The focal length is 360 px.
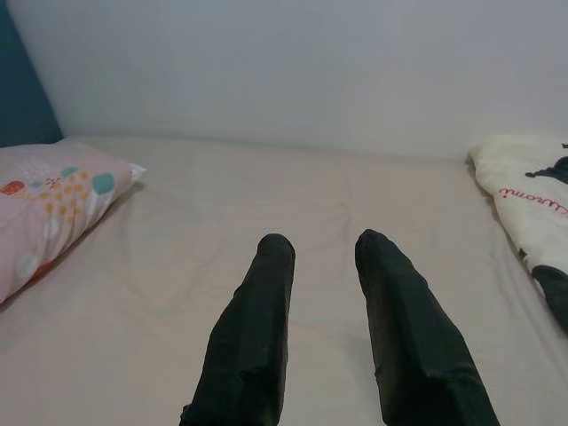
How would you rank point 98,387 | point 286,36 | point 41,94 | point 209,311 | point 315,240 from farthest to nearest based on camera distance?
point 41,94
point 286,36
point 315,240
point 209,311
point 98,387

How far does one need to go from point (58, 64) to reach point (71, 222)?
60.1 cm

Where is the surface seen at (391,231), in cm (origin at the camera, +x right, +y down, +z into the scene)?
(21.3, 3.9, 73.7)

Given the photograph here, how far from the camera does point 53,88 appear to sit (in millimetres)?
1056

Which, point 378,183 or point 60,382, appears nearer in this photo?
point 60,382

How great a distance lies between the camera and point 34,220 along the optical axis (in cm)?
61.5

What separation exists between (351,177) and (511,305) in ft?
1.46

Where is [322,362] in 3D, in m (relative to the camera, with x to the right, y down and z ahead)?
(0.050, 0.210, 0.506)

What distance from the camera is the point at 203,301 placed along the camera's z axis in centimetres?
59.8

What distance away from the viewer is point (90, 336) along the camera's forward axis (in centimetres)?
54.8

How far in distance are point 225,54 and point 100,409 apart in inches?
31.49

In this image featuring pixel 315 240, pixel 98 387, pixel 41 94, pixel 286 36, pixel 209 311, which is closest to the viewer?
pixel 98 387

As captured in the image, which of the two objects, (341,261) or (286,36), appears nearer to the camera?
(341,261)

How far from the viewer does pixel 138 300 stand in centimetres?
60.1

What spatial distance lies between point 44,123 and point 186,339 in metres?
0.89

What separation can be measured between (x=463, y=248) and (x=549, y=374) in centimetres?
25.7

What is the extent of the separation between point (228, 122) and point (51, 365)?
713 mm

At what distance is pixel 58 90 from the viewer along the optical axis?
1055mm

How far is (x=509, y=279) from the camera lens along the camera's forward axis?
625mm

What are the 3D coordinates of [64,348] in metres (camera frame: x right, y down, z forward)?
(-0.330, 0.202, 0.534)

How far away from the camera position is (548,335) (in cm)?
53.4

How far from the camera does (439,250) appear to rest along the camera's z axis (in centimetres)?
68.8
